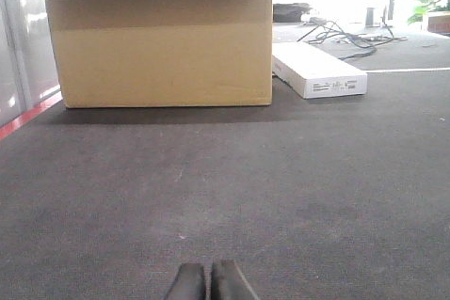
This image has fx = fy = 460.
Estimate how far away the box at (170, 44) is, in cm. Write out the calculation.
Real span ≈ 44.5 cm
Opposite edges: (54, 47), (270, 42)
Span in the image = √((270 - 54)² + (47 - 42)²) = 216 px
Depth = focal length × real span / span in the image = 460 × 44.5 / 216 = 94.8 cm
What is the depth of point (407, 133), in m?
0.773
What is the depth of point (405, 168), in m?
0.633
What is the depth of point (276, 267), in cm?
43.0
